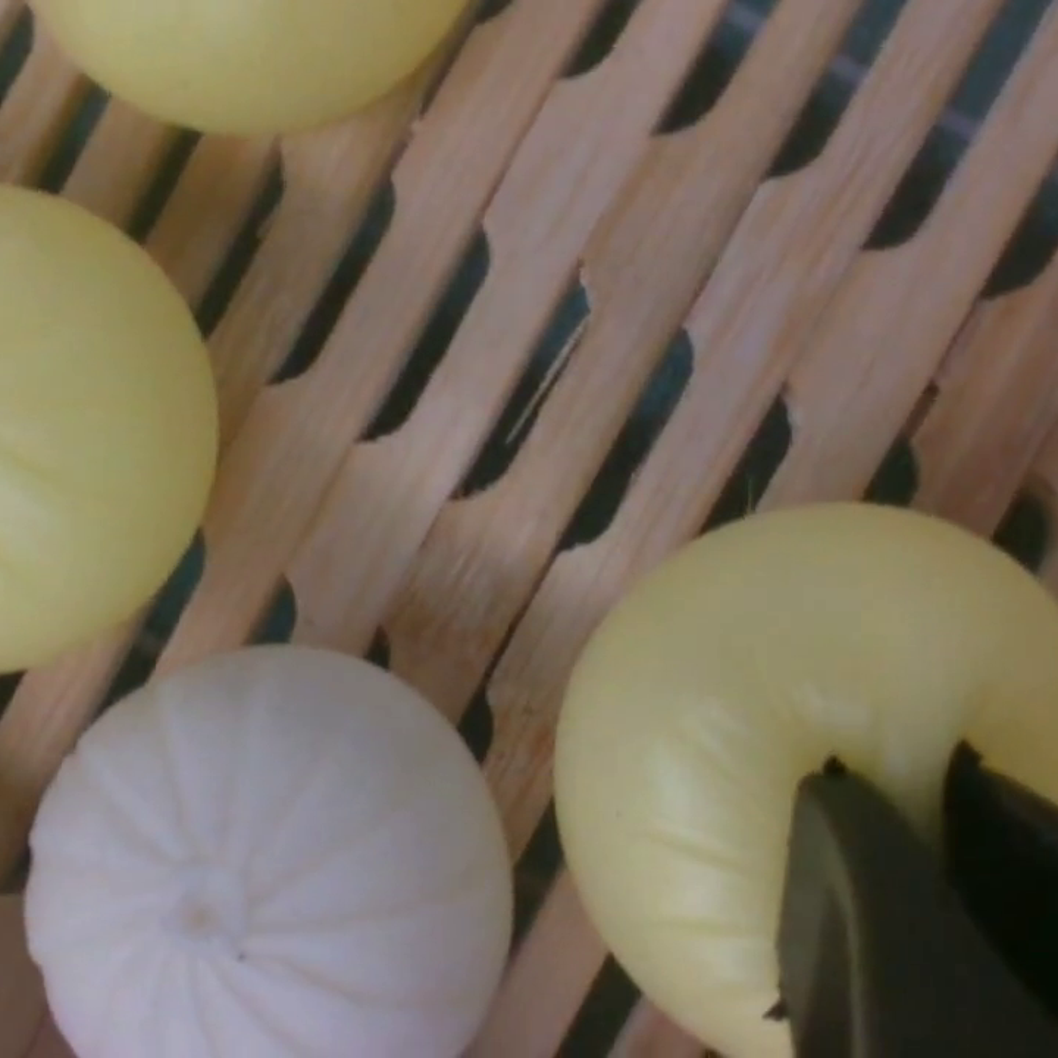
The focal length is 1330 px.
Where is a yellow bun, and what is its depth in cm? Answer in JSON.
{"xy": [836, 634], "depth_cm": 11.9}
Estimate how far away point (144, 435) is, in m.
0.144
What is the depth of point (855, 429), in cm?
16.3
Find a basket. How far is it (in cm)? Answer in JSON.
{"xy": [634, 296], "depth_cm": 16.6}
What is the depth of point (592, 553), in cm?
16.5
